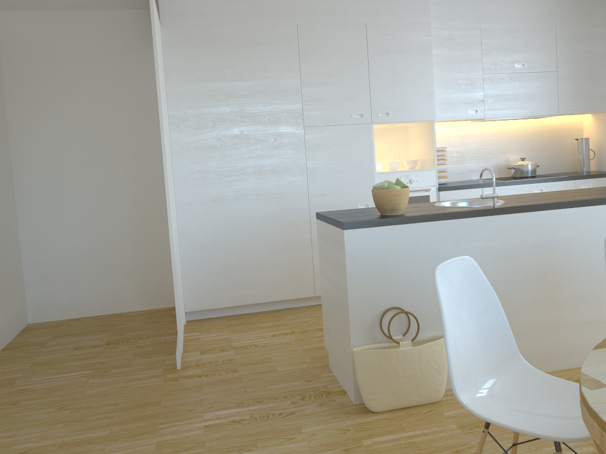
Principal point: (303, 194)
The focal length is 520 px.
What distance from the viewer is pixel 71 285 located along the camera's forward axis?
466 cm

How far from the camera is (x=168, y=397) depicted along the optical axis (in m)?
2.94

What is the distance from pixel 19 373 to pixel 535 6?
5299mm

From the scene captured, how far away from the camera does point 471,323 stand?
182 centimetres

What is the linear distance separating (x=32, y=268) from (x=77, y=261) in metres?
0.37

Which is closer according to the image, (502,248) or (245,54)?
(502,248)

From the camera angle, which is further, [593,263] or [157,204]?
[157,204]

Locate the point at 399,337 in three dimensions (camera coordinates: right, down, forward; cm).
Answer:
(50, 74, 271)

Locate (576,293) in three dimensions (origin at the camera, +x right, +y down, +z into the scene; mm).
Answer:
(1537, 561, 2947)

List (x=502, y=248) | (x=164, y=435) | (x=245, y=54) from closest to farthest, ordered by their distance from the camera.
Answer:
(x=164, y=435), (x=502, y=248), (x=245, y=54)

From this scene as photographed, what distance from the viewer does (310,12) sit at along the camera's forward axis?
172 inches

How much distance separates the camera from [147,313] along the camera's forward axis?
184 inches

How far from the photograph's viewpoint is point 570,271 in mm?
2932

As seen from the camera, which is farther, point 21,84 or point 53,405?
point 21,84

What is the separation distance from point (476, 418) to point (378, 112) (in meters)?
2.72

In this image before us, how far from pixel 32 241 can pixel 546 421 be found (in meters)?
4.32

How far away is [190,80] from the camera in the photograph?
419cm

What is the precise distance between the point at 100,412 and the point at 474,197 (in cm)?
349

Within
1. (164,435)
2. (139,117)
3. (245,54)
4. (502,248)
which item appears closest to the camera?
(164,435)

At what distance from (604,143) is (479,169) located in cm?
129

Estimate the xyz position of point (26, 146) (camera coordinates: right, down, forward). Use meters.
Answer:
(-2.39, -0.41, 4.52)

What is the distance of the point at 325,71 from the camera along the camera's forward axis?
4.42 m

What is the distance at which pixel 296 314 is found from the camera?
4339mm
